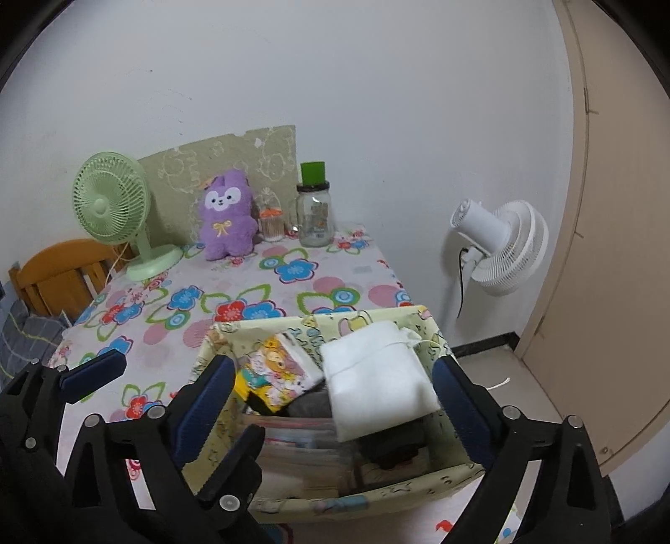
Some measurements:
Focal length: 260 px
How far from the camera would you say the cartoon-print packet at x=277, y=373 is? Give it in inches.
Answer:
Roughly 7.6in.
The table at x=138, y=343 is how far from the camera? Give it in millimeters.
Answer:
It's roughly 323mm from the lens.
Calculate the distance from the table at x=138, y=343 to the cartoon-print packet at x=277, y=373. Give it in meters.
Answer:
Around 0.300m, point to point.
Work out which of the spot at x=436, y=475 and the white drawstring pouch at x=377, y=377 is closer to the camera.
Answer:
The spot at x=436, y=475 is nearer the lens.
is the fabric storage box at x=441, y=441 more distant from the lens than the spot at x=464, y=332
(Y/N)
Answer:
N
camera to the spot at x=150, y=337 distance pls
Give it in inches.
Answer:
It's 13.2in away.
